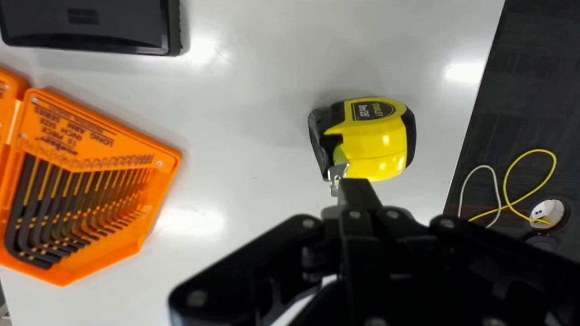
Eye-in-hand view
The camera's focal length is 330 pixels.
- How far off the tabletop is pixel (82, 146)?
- ~1.7 cm
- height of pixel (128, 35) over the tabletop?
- ~2.7 cm
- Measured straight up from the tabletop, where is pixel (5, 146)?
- ~1.6 cm
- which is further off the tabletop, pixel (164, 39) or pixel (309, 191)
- pixel (164, 39)
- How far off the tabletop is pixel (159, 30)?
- ~2.6 cm
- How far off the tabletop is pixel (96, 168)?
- ~1.8 cm
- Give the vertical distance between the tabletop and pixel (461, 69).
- ~0.0 cm
